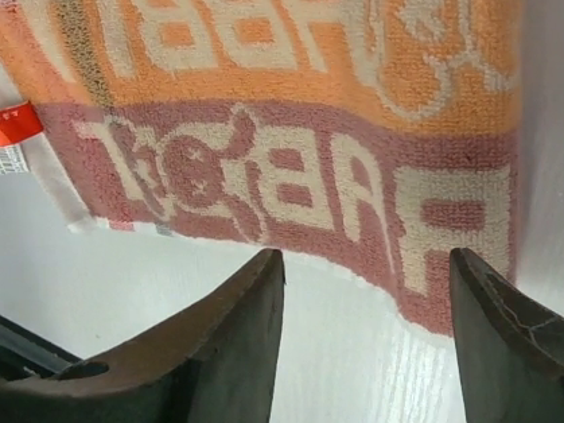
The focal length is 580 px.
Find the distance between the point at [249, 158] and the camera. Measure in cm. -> It's about 22.7 cm away.
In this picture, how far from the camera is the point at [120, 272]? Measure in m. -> Looks like 0.352 m.
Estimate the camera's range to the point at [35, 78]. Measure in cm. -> The camera is 26.3 cm from the point at [35, 78].
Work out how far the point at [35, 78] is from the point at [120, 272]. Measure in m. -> Best guess: 0.128 m.
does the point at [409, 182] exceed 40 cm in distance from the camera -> no
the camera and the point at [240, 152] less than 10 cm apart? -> no
